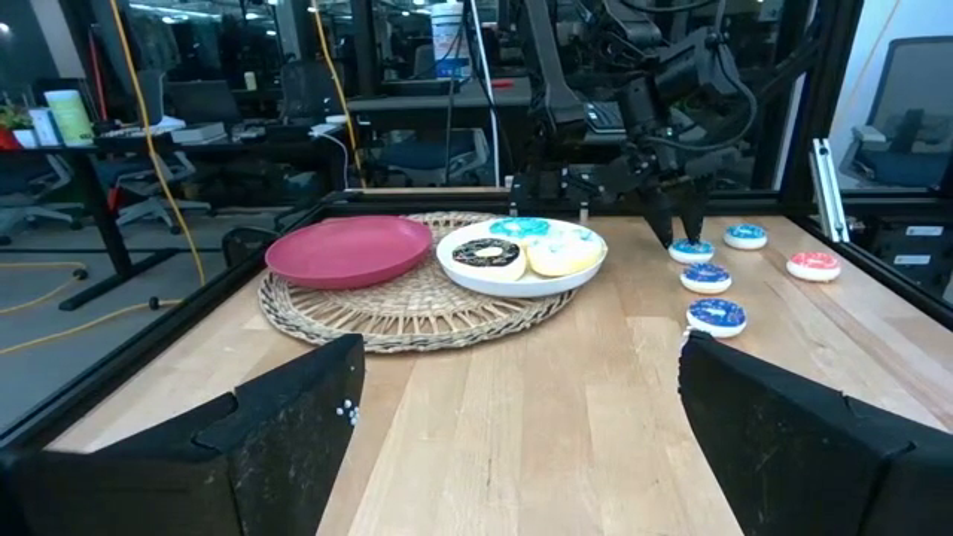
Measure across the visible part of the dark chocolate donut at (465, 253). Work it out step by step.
Physical size ~ 7.4 cm
Edges: (453, 253), (520, 253)
Size in the image = 520 - 453 = 67 px
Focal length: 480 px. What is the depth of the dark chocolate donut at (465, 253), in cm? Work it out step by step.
Depth = focal length * physical size / size in the image = 480 * 7.4 / 67 = 53.0 cm
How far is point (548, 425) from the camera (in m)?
0.336
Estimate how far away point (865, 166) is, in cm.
149.6
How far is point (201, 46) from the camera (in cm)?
284.5
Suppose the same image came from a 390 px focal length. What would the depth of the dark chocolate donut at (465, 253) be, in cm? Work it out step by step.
Depth = focal length * physical size / size in the image = 390 * 7.4 / 67 = 43.1 cm
